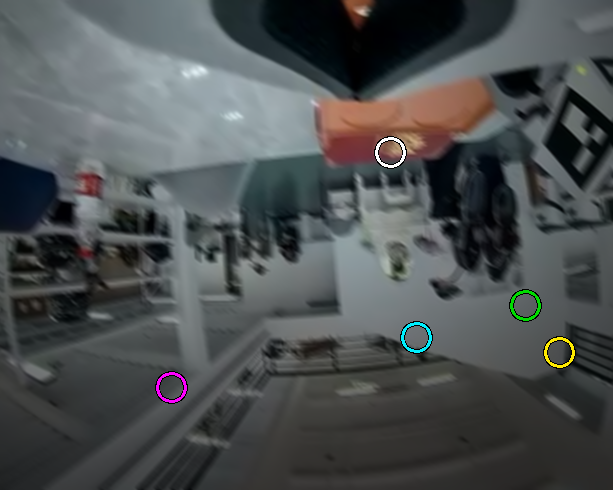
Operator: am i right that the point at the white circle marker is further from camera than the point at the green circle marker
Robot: No
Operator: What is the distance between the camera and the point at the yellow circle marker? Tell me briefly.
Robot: Its depth is about 2.75 meters.
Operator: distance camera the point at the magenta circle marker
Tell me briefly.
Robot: That's 2.52 meters.
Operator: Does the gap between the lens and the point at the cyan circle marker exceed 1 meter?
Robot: Yes
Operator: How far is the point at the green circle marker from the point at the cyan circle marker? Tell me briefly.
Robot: Roughly 1.80 meters in a straight line.
